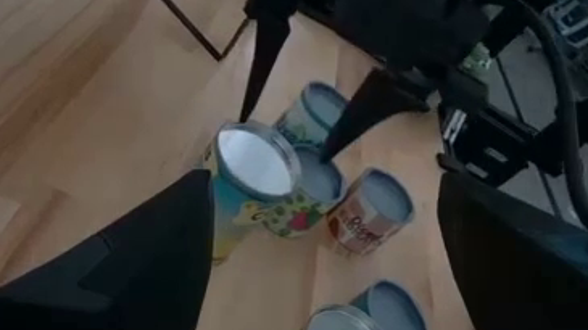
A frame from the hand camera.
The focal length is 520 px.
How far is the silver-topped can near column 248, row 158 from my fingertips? 0.25 m
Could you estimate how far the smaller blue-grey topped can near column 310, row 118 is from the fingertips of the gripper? 0.36 m
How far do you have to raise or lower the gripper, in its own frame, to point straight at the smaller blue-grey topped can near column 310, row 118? down by 0.12 m
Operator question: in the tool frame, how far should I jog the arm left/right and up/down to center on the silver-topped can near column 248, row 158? left by 0.04 m; down by 0.10 m
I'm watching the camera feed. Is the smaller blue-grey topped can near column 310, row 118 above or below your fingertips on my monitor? above
